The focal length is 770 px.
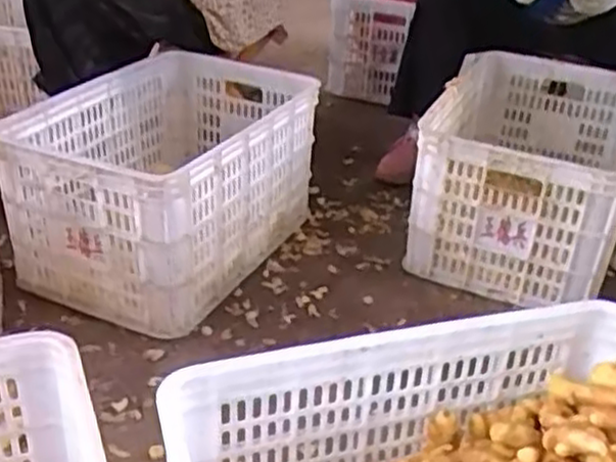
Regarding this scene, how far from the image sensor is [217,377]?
2.419 feet

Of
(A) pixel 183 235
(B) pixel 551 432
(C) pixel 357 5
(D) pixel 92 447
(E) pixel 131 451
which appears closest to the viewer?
(D) pixel 92 447

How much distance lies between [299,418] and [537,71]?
45.23 inches

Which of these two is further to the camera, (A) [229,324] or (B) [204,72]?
(B) [204,72]

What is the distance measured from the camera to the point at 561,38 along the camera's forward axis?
1.684 metres

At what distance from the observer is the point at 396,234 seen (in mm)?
1500

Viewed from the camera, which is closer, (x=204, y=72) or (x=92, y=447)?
(x=92, y=447)

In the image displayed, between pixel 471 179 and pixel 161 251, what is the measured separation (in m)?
0.521

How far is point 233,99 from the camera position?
1.572 metres

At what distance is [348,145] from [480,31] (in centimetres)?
38.9

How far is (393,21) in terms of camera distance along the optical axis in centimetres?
203.9

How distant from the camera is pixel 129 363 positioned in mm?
1153

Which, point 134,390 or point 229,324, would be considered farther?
point 229,324

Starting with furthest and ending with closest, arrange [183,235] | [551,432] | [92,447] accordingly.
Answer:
[183,235], [551,432], [92,447]

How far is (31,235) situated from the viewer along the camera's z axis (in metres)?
1.235

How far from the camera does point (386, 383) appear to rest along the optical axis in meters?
0.814

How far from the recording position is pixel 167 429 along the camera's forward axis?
2.381 ft

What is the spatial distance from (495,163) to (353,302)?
334 mm

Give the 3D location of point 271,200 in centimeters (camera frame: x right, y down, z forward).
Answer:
(-6.7, -5.5, 139.2)

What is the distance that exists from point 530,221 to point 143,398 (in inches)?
26.64

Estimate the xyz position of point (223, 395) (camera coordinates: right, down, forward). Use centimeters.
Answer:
(-8.3, 16.0, 75.0)

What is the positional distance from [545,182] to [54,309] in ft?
2.661

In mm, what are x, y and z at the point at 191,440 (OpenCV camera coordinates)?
(-115, 206, 758)
